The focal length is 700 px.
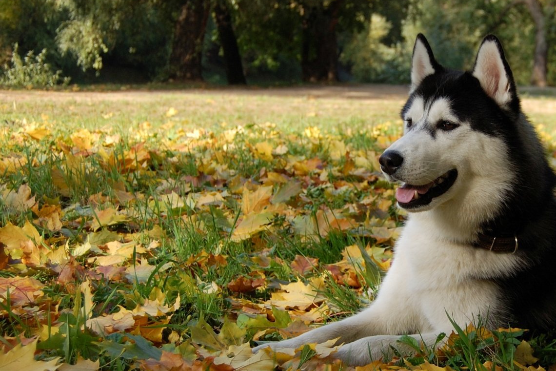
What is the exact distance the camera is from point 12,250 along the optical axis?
3165 millimetres

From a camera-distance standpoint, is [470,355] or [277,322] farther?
[277,322]

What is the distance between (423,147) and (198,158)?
3.00m

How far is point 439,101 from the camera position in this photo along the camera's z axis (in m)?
2.91

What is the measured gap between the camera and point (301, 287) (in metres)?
3.12

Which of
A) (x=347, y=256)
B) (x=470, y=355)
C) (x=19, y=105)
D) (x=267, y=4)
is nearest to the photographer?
(x=470, y=355)

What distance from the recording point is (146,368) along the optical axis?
214 cm

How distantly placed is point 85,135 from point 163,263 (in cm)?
303

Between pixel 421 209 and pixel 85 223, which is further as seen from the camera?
pixel 85 223

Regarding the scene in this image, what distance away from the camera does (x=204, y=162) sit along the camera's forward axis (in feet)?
17.3

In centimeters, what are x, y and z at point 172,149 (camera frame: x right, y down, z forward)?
(-91, -31, 608)

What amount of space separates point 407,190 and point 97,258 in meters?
1.42

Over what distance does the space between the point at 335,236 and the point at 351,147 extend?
3.02 m

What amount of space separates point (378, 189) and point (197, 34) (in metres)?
20.7

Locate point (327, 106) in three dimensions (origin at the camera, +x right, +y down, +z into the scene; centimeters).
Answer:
(109, -176, 1559)

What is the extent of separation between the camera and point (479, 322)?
2.51m

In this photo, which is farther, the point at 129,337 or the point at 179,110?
the point at 179,110

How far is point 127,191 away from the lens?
432 centimetres

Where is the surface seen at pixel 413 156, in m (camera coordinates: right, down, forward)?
(0.53, -0.11, 2.72)

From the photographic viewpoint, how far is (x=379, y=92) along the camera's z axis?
23883mm

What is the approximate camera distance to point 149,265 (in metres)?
3.19

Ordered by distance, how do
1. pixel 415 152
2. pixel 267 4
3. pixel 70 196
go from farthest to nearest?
pixel 267 4
pixel 70 196
pixel 415 152

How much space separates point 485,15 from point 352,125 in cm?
3109
